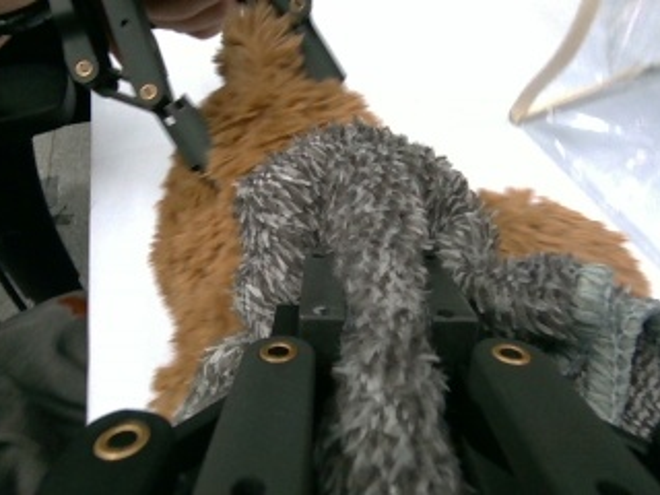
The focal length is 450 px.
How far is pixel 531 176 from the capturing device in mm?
288

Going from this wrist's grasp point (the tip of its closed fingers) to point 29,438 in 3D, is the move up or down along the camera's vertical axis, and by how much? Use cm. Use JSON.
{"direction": "down", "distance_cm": 11.4}

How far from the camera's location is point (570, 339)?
0.086 m

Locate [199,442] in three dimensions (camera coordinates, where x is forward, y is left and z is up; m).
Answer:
(0.065, 0.019, -0.029)

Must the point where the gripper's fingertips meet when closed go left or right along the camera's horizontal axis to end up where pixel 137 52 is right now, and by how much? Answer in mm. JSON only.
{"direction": "left", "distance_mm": 76}

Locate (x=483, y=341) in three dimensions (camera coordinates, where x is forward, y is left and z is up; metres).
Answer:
(0.072, -0.025, -0.015)

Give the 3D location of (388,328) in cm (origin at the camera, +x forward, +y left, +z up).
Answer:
(7.0, -0.9, -1.3)

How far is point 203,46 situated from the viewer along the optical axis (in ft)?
1.394

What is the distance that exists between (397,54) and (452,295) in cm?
35.7

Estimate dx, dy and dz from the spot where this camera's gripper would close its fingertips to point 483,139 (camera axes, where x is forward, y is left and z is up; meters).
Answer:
(0.201, -0.100, 0.082)

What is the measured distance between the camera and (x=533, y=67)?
14.00 inches

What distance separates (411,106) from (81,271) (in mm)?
1088

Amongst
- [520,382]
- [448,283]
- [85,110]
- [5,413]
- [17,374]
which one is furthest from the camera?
[85,110]

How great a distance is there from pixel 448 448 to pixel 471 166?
0.862 feet

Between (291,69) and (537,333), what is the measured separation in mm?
131

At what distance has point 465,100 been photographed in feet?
1.118

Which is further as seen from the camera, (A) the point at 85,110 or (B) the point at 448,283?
(A) the point at 85,110

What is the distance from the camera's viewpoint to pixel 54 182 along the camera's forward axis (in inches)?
55.45

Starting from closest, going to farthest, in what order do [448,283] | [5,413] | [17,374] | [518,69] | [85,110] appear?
[448,283], [5,413], [17,374], [518,69], [85,110]

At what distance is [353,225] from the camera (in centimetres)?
9.0

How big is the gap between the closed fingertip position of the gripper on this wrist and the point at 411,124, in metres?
0.245

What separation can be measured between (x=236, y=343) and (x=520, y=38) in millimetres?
397

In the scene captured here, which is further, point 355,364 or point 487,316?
point 487,316

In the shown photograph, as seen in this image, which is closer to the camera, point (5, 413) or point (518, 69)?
point (5, 413)

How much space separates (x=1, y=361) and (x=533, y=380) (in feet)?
1.251

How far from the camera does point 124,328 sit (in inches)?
9.99

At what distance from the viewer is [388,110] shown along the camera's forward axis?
1.129ft
